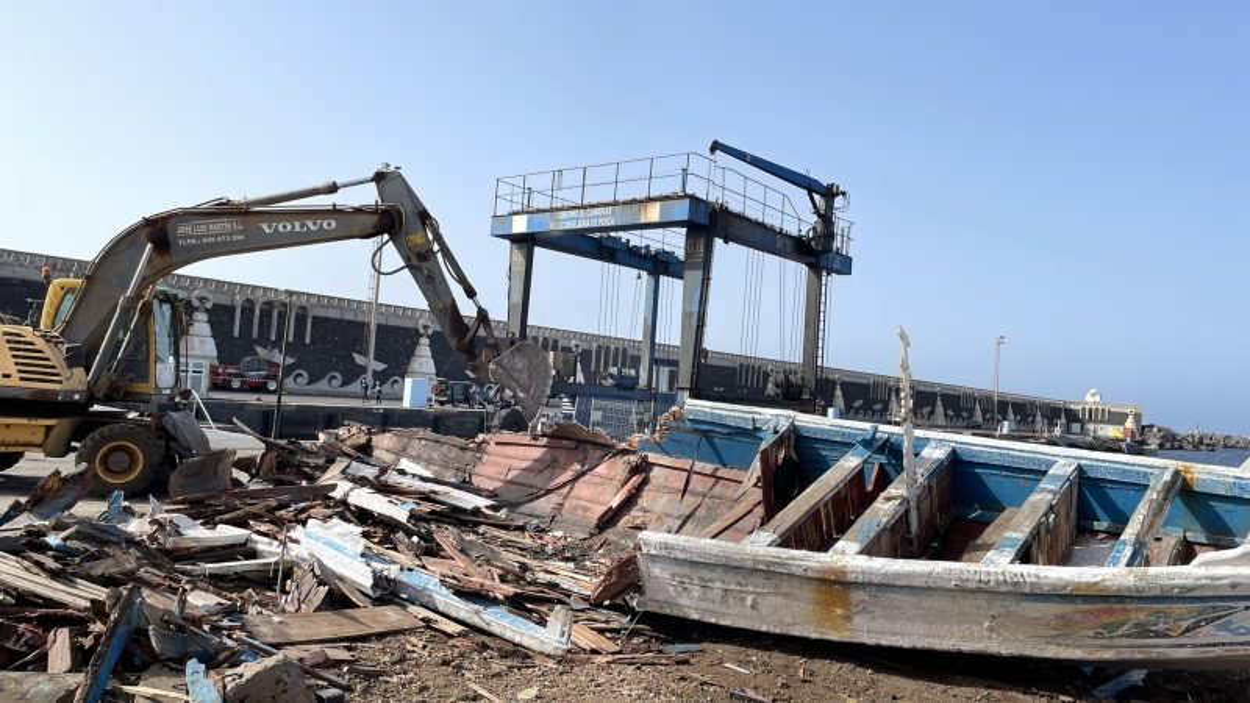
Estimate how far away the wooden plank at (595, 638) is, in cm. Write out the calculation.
Edges: (571, 632), (620, 650)
True size ≈ 37.5 cm
Size in pixels = √((620 − 571)² + (650 − 632)²) = 52 px
Focal length ≈ 860 px
Depth = focal length × true size ÷ size in pixels = 860 × 37.5 ÷ 52 = 620.2 cm
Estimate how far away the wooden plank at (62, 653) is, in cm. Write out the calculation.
Edges: (62, 627), (62, 673)
True size ≈ 25.0 cm
Size in pixels = 673 − 627 = 46 px
Depth = focal length × true size ÷ size in pixels = 860 × 25.0 ÷ 46 = 467.4 cm
